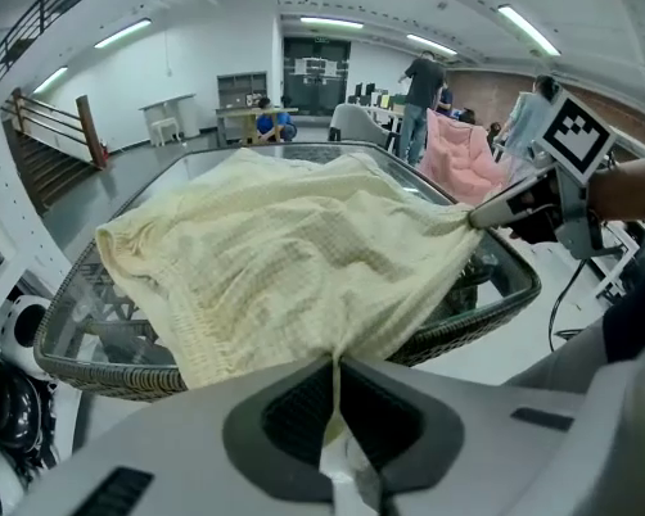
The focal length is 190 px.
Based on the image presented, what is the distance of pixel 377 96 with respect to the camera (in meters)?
3.12

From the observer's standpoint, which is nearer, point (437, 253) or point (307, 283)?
point (307, 283)

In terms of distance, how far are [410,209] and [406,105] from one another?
9.675 feet

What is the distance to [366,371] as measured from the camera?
0.08 metres

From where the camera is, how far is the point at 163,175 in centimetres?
37.9

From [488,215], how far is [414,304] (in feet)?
0.52

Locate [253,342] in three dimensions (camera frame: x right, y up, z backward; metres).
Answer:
(-0.044, -0.053, -0.114)

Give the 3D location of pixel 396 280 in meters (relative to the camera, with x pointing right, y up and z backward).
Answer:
(0.061, -0.019, -0.154)

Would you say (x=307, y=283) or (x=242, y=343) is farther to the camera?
(x=307, y=283)

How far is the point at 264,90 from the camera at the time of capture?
2779mm

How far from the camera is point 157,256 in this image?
0.508 ft

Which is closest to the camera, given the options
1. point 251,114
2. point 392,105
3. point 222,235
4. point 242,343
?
point 242,343

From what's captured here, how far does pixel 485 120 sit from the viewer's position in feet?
10.55

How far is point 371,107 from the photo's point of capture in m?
3.32

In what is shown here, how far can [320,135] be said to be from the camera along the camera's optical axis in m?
4.05

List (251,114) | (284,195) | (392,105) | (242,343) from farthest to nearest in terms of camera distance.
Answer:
(392,105)
(251,114)
(284,195)
(242,343)

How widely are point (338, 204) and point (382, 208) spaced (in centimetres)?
5.9

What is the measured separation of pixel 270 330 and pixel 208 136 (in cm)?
409.8

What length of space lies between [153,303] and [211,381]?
0.268 feet

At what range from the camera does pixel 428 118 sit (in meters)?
1.44

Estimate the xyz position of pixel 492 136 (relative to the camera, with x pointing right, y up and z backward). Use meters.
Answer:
(3.135, 2.308, -2.556)

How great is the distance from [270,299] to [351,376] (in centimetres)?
7.6

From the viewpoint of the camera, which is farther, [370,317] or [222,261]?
[222,261]
